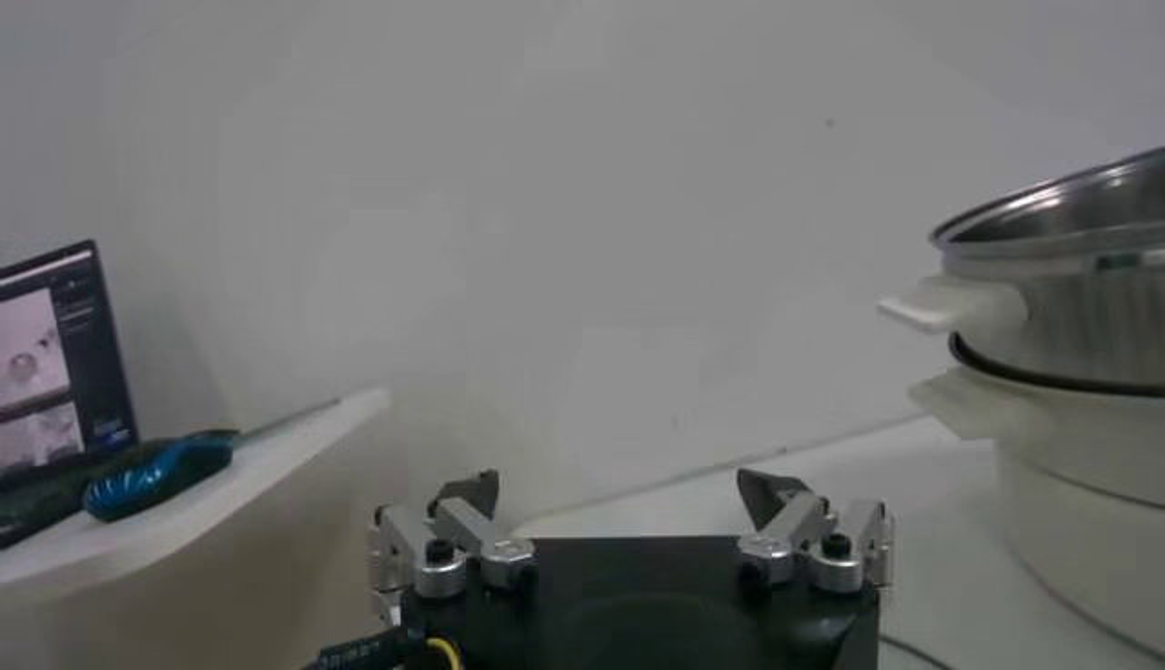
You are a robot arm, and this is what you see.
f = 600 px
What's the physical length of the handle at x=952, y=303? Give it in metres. 0.075 meters
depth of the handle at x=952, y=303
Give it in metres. 0.304 meters
